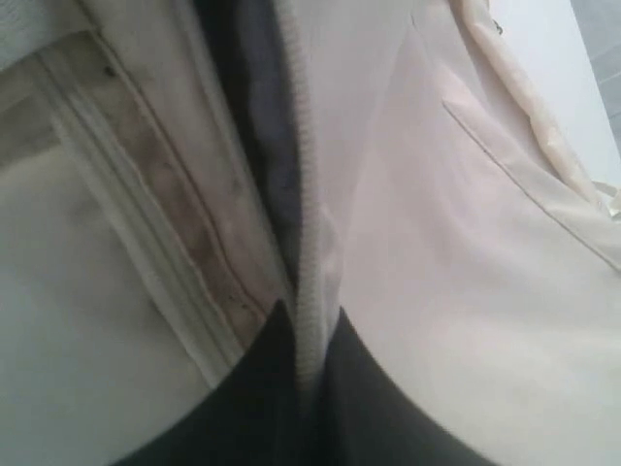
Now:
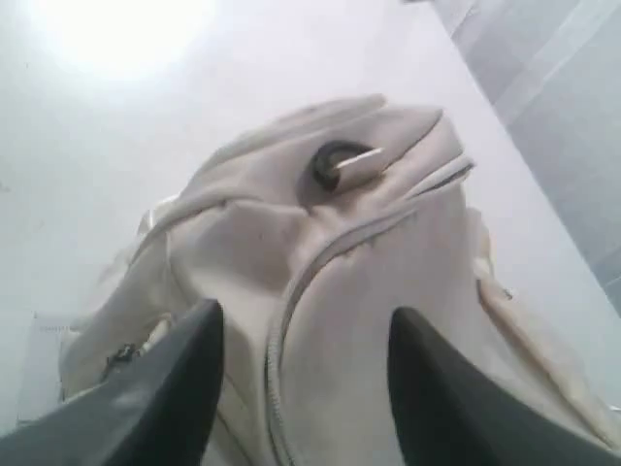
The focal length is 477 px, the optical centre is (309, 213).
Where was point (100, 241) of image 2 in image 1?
out of view
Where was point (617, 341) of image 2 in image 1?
[593, 130]
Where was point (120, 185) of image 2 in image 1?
out of view
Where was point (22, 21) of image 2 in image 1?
out of view
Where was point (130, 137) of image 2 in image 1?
out of view
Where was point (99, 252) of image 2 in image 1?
out of view
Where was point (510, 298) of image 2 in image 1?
[501, 32]
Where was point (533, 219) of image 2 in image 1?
out of view
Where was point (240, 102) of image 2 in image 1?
out of view
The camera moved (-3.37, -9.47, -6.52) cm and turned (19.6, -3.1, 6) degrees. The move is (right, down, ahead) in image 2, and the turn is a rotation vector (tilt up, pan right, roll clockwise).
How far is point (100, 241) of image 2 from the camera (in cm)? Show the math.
Same point in image 1: out of view, so can't triangulate
Estimated depth: about 37.8 cm
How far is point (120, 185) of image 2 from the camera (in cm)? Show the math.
Same point in image 1: out of view, so can't triangulate
Estimated depth: about 41.5 cm
